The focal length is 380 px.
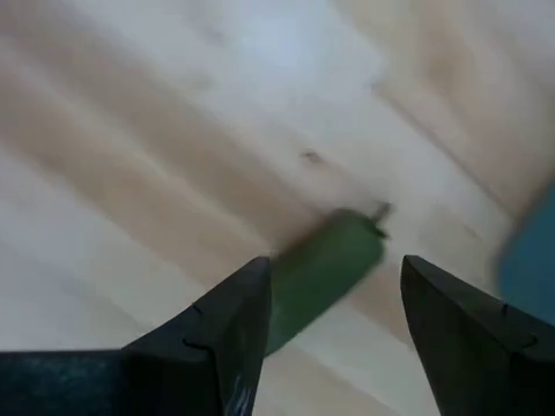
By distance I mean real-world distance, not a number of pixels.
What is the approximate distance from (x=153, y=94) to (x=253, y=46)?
2.41 inches

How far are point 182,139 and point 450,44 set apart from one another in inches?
6.53

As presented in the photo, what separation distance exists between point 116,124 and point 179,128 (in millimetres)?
34

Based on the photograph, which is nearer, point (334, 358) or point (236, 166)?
point (236, 166)

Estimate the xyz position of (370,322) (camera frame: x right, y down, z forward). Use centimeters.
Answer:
(6.2, 7.6, 24.5)

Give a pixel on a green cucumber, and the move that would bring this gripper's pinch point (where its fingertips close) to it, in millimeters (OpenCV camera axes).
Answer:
[326,273], offset (10, 17, 97)

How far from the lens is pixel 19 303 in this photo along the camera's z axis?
228mm

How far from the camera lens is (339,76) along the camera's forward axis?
0.705 ft

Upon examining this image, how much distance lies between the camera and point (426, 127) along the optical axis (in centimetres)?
22.3

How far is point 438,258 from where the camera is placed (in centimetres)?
23.9

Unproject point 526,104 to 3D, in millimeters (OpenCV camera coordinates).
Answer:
(156, -65, 224)

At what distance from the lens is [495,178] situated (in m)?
0.23

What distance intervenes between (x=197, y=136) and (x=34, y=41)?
0.09 meters

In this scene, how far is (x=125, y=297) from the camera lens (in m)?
0.23

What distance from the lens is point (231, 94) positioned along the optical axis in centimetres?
21.3

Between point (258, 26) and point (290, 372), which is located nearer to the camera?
point (258, 26)

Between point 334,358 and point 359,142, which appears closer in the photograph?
point 359,142

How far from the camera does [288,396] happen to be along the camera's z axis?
251mm
